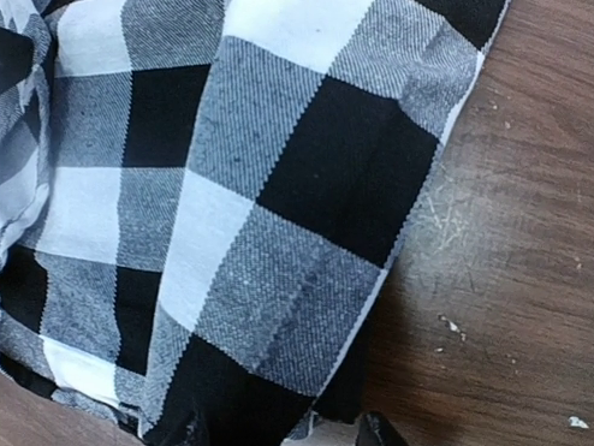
Camera-to-surface at (407, 103) range, in cm? Roughly is fine. Format: JSON
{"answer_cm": 11}
So is the surface at (489, 302) further from the camera than 8 centimetres, would you say? Format: JSON
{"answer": true}
Along the viewing direction, how far away is the surface at (177, 167), in cm? Roughly is fine. Format: JSON
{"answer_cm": 14}
Which has more distance from the camera: the surface at (313, 12) or the surface at (174, 118)? Format: JSON
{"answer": "surface at (174, 118)"}
What's the distance to the surface at (345, 376) from the camera position, in cm? Roughly is fine. Format: JSON
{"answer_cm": 11}
Tell me if the surface at (541, 35) is beyond 18 centimetres from the camera. Format: JSON
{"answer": false}
Taking depth into account, what's the distance between the surface at (345, 376) and the surface at (541, 35), in cm? Roughly is fine. Format: JSON
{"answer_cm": 13}
